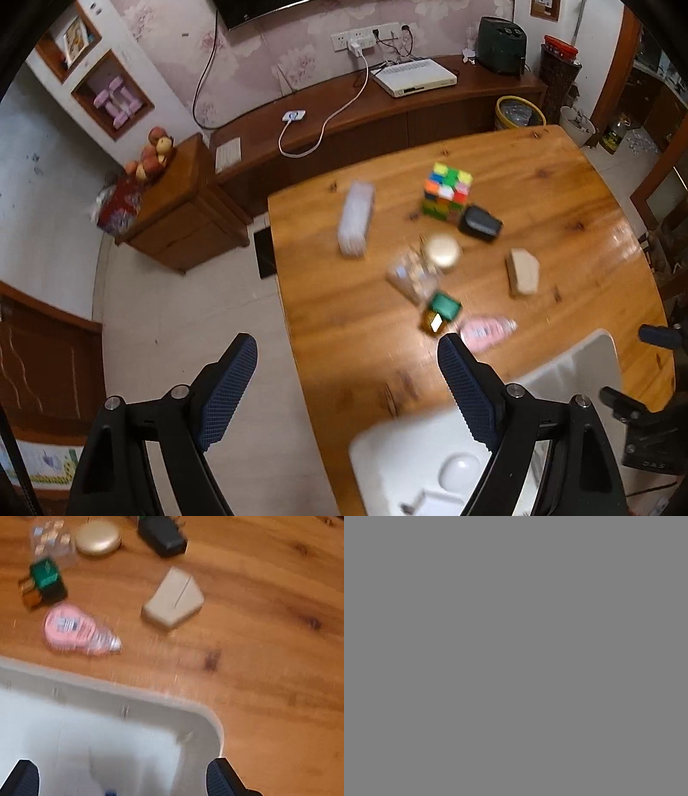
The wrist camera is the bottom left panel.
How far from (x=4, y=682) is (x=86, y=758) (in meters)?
0.100

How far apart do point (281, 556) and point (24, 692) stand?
32.6 centimetres

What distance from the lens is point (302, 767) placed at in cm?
24.9

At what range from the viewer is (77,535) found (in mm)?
282

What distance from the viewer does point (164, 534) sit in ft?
0.939

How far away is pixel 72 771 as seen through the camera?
19.7 cm

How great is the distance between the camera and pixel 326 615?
1.014 feet

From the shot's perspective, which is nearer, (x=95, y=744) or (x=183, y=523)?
(x=95, y=744)

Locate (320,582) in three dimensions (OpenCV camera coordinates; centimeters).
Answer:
(19.1, -9.6, 32.5)

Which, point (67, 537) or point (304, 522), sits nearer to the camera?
point (67, 537)

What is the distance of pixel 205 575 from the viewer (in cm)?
30.1

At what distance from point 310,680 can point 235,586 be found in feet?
0.414

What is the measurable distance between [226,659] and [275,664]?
5.4cm

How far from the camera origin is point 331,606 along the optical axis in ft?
1.034

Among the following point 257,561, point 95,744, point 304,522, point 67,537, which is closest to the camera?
point 95,744

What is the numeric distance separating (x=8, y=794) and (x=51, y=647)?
200mm

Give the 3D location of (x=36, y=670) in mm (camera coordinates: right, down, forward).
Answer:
(-83, 8, 164)

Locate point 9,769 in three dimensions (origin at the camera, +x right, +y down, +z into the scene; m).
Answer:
(-0.142, 0.100, 0.212)

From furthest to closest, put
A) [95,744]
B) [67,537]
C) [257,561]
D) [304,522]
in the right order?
[304,522] > [257,561] > [67,537] > [95,744]

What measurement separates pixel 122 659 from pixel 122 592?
0.072 meters

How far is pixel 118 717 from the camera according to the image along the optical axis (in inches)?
9.33

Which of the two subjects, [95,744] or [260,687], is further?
[260,687]

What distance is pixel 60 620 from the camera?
24.7 cm
